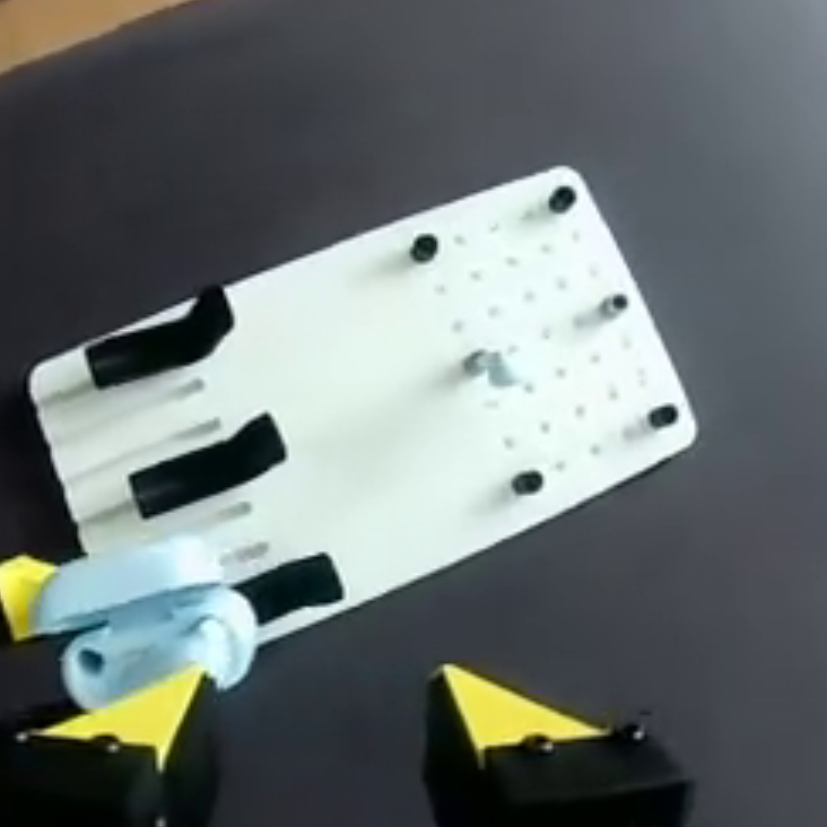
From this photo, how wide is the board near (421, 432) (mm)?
158 millimetres.

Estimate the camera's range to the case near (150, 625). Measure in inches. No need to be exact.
7 inches.

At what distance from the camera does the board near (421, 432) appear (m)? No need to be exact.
0.33 metres.

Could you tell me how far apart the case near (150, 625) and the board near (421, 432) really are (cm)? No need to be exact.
19 centimetres.

